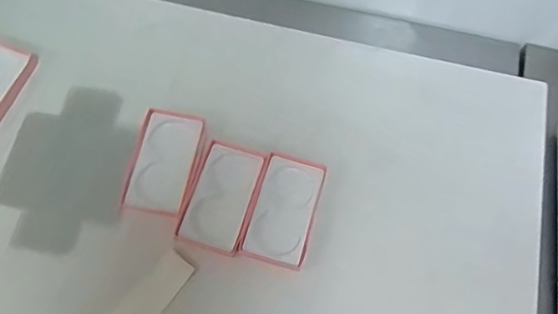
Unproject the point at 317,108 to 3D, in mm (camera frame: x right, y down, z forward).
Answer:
(53, -69, 706)

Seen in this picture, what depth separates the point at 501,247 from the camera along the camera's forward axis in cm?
66.2

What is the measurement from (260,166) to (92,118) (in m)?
0.26

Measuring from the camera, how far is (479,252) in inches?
26.13

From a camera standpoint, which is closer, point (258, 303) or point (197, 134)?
point (258, 303)

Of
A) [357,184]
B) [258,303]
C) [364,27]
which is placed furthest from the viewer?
[364,27]

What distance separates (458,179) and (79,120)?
542 millimetres

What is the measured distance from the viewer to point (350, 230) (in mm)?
664

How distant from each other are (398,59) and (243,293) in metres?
0.39

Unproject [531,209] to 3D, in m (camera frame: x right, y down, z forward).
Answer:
(0.342, 0.071, 0.678)

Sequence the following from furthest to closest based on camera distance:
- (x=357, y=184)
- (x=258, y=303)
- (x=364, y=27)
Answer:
1. (x=364, y=27)
2. (x=357, y=184)
3. (x=258, y=303)

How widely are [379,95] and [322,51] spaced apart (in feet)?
0.34

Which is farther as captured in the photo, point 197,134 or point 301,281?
point 197,134

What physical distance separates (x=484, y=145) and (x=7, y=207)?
65.7cm

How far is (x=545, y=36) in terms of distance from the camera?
0.79m

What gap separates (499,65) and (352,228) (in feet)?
1.21

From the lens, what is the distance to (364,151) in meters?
0.69

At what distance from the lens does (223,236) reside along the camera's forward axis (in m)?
0.64

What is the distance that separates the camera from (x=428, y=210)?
68.4 cm

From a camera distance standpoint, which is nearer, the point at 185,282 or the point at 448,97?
the point at 185,282

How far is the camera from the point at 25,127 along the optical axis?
2.346 ft

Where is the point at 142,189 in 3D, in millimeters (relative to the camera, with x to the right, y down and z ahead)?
(-183, 43, 673)

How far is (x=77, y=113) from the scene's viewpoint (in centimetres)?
73.0
